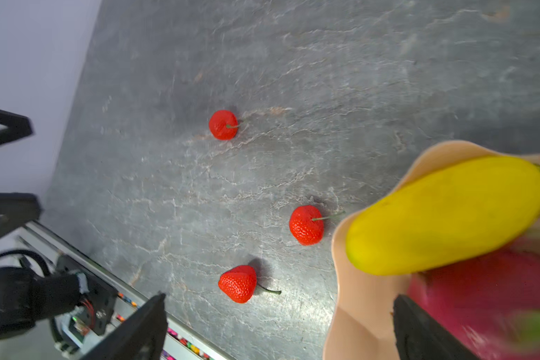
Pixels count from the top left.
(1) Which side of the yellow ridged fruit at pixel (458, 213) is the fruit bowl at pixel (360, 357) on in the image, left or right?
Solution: left
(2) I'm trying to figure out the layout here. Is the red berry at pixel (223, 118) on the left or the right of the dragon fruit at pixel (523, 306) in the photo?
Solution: left
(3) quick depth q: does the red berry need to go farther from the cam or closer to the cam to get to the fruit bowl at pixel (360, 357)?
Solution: closer
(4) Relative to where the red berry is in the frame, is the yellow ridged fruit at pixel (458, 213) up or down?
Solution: down
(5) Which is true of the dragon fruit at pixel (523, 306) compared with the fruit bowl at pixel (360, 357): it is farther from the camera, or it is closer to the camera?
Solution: closer
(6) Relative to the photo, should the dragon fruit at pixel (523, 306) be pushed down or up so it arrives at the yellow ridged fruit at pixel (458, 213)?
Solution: up
